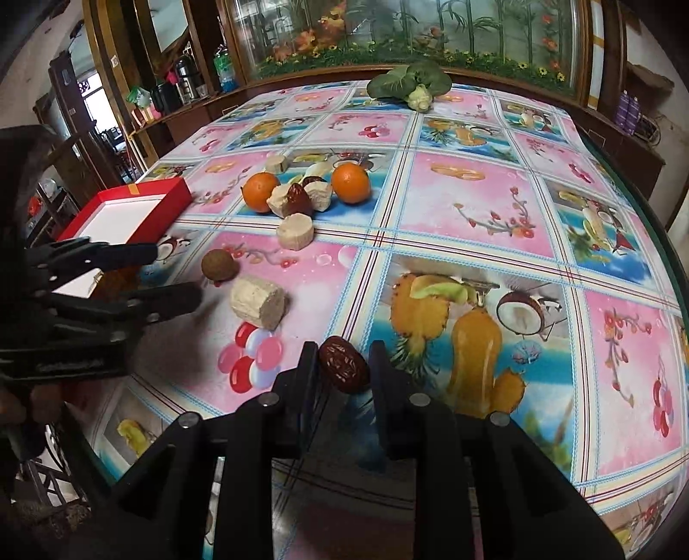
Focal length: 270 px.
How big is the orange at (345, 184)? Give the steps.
Real size ≈ 2.8 cm
Edge pixels: (333, 189), (368, 176)
Size in the image = √((368 - 333)² + (189 - 176)²) = 37 px
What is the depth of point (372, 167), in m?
0.24
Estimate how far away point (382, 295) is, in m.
0.15
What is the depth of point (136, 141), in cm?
137.7
